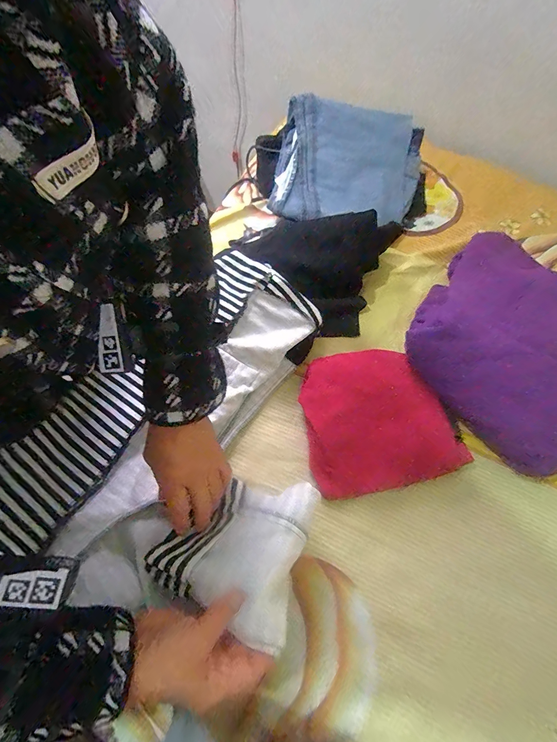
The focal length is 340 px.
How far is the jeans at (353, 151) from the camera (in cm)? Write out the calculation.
Endpoints: (280, 151), (418, 181)
Physical size ≈ 24.1 cm
Size in the image = √((418 − 280)² + (181 − 151)²) = 141 px
Distance = focal length × physical size / size in the image = 340 × 24.1 / 141 = 58.1 cm
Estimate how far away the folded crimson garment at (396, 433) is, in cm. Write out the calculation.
Endpoints: (312, 476), (464, 443)
Physical size ≈ 21.4 cm
Size in the image = √((464 − 312)² + (476 − 443)²) = 156 px
Distance = focal length × physical size / size in the image = 340 × 21.4 / 156 = 46.6 cm
